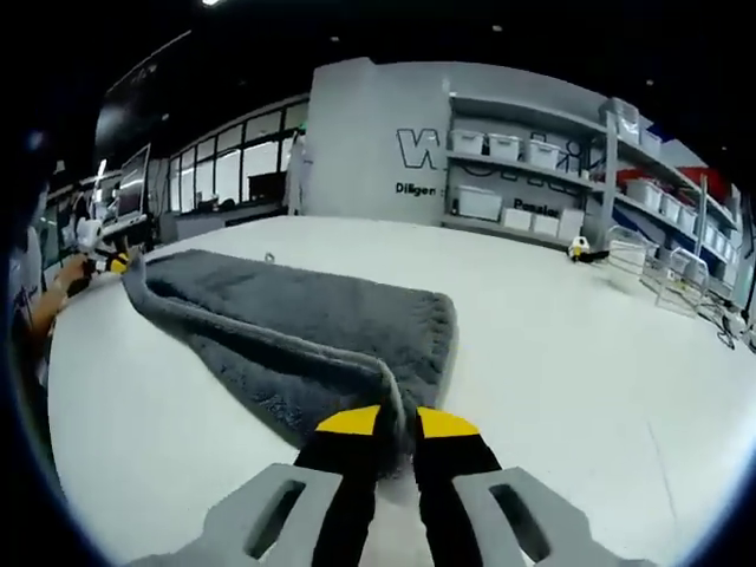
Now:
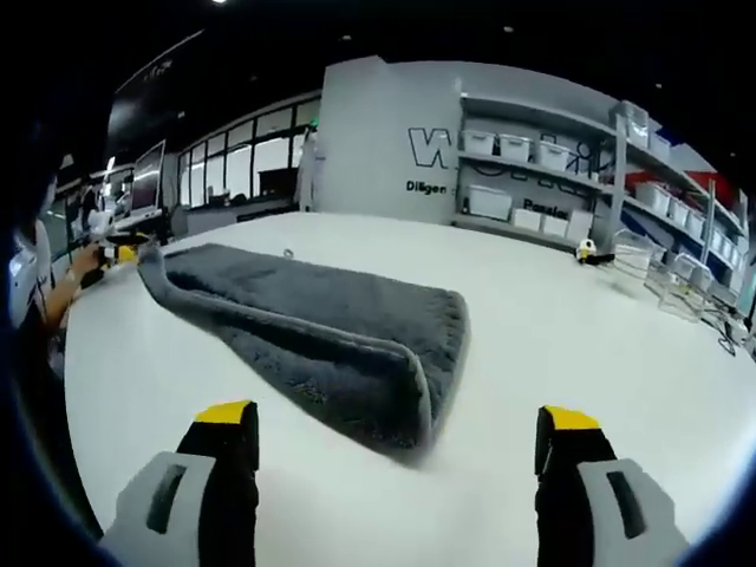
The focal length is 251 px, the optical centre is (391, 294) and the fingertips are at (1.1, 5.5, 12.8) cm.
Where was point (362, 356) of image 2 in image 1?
[330, 370]
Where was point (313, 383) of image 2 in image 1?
[278, 399]
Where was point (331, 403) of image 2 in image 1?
[297, 422]
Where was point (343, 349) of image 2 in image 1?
[310, 362]
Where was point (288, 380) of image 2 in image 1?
[254, 396]
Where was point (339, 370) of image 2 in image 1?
[307, 385]
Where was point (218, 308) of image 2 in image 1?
[189, 316]
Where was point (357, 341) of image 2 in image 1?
[326, 354]
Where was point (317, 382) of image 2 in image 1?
[282, 398]
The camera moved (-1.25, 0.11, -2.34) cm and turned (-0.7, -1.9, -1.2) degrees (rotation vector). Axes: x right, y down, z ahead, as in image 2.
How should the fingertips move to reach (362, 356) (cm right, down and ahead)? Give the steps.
Same point in image 1: (330, 370)
Lens distortion: small
Corrected for the turn = (330, 370) rotated by (0.7, 1.9, 1.2) degrees = (337, 365)
Shift in x = 337 - 362 = -25 px
Pixels from centre = 337 - 391 = -54 px
Depth = (focal length × move right - pixels from centre × move ahead) / shift = (251 × (-1.25) - (-54) × (-2.34)) / (-25) = (-313.75 - 126.36) / (-25) = -440.11 / (-25) = 17.6 cm
Right of the camera ≈ -2.1 cm
Down from the camera ≈ 4.5 cm
From the fingertips = (right, down, depth) - fingertips = (-2.1, 4.5, 17.6) - (1.1, 5.5, 12.8) = (-3.2, -1.0, 4.8) cm
Would the fingertips close on that exact spot? no
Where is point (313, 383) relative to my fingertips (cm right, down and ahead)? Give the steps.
Same point in image 1: (278, 399)
Lens distortion: too large to triangulate
Depth ≈ 16.8 cm
Right of the camera ≈ -5.6 cm
Down from the camera ≈ 6.5 cm
From the fingertips = (right, down, depth) - fingertips = (-5.6, 6.5, 16.8) - (1.1, 5.5, 12.8) = (-6.7, 1.0, 4.0) cm
Would the fingertips close on that exact spot? no
